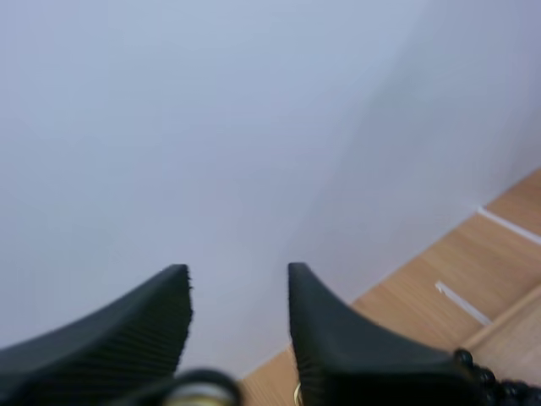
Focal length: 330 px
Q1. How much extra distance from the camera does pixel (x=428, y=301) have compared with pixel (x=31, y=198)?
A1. 23.5 centimeters

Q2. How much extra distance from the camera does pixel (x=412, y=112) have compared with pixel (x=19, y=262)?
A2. 12.5 centimeters

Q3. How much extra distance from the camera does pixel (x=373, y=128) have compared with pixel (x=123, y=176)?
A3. 10.2 centimeters

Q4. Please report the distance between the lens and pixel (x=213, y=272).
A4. 37.1 centimeters

